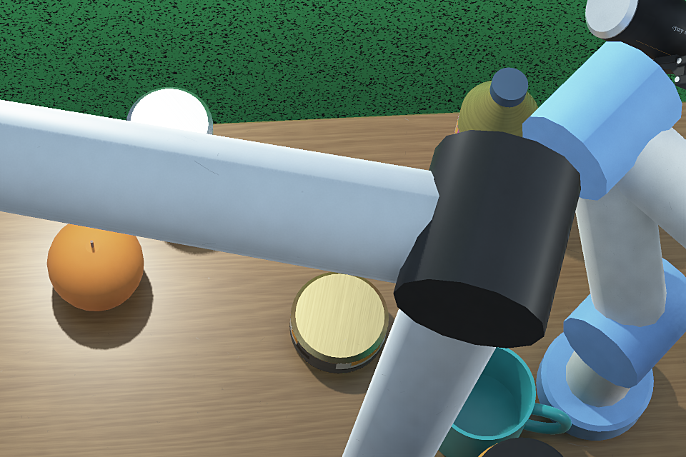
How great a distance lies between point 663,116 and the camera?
1.195 meters

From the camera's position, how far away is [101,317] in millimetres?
1559

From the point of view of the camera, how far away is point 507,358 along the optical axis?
149.8 cm

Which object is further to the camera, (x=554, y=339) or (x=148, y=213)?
(x=554, y=339)

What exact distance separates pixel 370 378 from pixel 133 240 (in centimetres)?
23.8

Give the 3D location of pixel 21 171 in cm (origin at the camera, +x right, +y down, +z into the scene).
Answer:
(-15.8, -2.8, 87.4)

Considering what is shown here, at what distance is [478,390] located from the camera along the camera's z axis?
5.080 ft

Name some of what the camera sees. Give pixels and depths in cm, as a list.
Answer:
- can (339, 322): 153.3 cm

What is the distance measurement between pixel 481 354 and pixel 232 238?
0.156 m

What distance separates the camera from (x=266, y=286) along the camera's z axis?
1.579 meters

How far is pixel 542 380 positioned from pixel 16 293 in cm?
46.5

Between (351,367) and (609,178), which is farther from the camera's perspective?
(351,367)

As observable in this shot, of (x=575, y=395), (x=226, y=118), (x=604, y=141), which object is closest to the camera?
(x=604, y=141)

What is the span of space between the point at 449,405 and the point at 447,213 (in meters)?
0.218

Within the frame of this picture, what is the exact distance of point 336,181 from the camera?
0.838 meters

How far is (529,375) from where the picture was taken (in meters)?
1.479

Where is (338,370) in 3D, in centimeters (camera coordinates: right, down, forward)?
(-0.4, 12.2, 153.8)

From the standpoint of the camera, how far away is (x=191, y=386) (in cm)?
153.9
